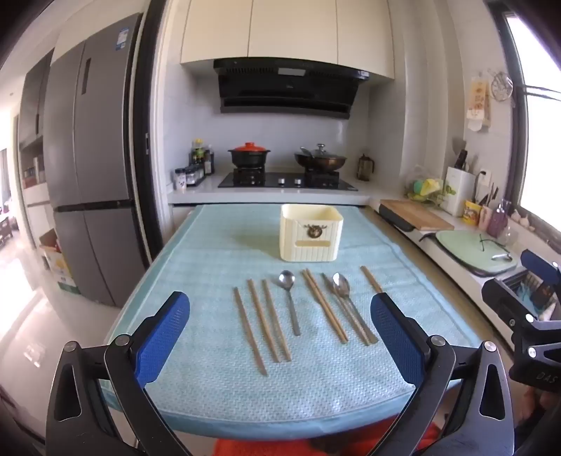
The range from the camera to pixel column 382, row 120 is 1184 mm.
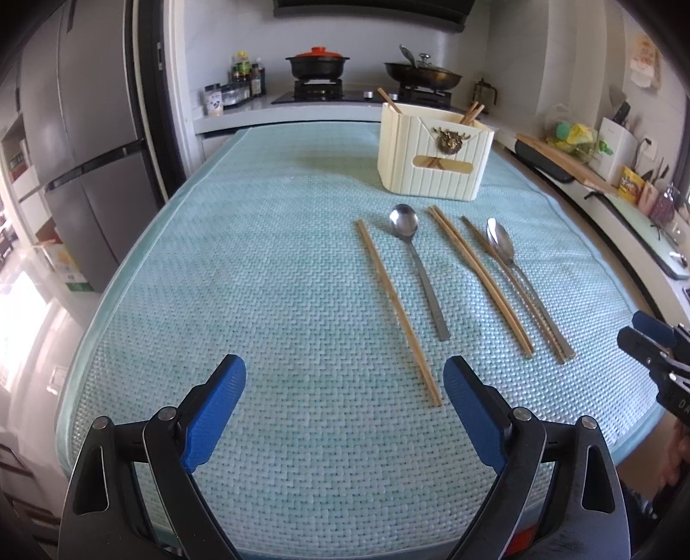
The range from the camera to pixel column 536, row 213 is 389 mm.
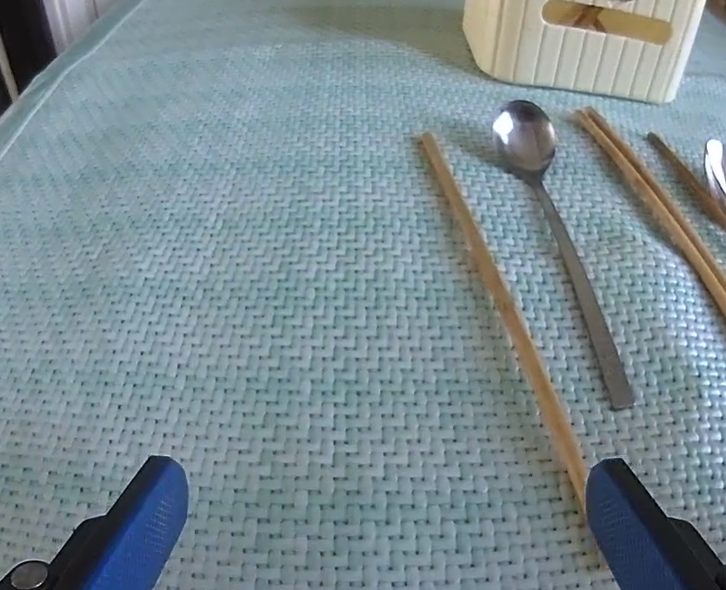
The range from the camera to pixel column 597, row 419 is 172 mm.
